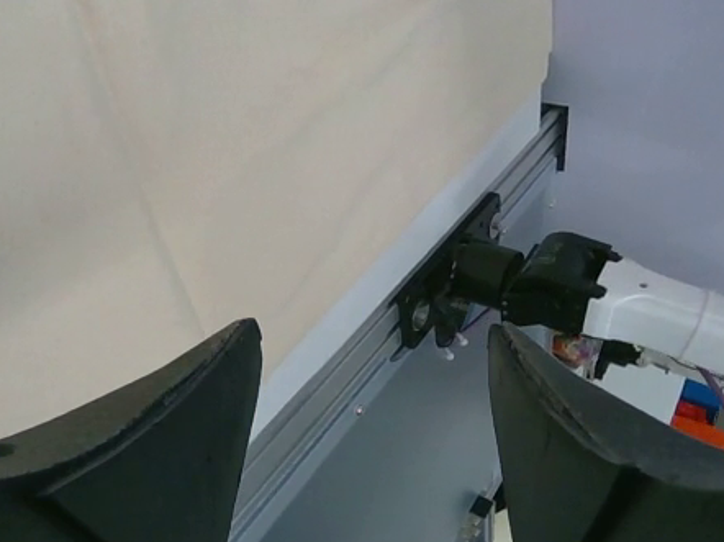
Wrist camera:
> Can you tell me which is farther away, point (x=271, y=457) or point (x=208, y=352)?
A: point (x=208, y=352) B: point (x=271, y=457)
B
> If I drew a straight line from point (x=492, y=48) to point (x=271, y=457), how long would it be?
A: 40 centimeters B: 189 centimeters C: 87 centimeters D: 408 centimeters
A
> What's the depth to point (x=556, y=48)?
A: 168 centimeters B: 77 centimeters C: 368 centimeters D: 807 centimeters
B
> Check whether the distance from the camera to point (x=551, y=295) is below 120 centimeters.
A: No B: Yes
B
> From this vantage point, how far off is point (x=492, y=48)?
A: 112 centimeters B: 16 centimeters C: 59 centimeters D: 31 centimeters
C
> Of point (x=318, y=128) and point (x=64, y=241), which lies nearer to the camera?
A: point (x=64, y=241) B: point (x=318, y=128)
A
